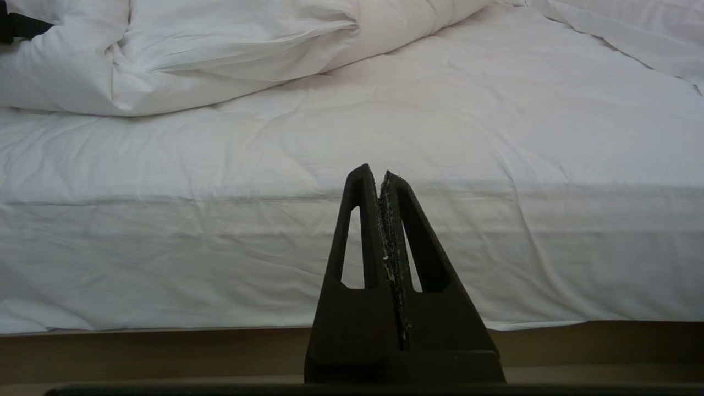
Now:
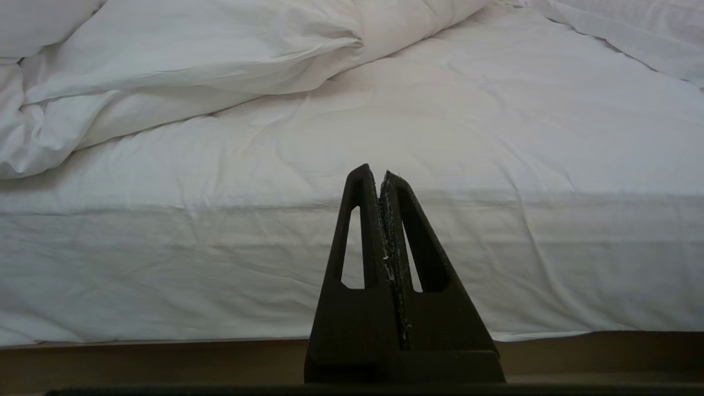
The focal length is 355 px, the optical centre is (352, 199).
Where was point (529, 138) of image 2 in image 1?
[525, 132]
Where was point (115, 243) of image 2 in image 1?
[125, 232]
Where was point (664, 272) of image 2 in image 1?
[656, 262]
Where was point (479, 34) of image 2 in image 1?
[479, 33]
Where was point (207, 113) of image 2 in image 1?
[211, 104]
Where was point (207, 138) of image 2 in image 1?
[213, 131]
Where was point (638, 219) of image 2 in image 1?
[630, 210]
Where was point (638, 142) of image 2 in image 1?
[632, 136]
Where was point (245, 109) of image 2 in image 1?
[250, 104]
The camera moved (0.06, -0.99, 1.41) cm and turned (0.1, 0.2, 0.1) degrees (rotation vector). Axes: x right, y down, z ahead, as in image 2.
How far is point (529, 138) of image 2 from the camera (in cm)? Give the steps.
In image 1: (525, 132)
Lens distortion: small
With the camera's turn undone = (525, 132) rotated by (-0.1, -0.2, -0.1) degrees = (523, 132)
Parallax in x = 523 - 529 = -6 px, too small to triangulate
Depth by eye ≈ 42.5 cm
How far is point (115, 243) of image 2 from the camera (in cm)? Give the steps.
In image 1: (125, 232)
Lens distortion: small
With the camera's turn undone = (125, 232) rotated by (-0.1, -0.2, -0.1) degrees = (123, 233)
Parallax in y = 233 - 243 = -10 px
Pixels from centre = 233 - 199 = 34 px
Depth = (focal length · move down - pixels from centre · move ahead) / parallax = (355 · (-0.99) - 34 · 1.41) / (-10) = (-351.45 - 47.94) / (-10) = -399.39 / (-10) = 39.9 cm
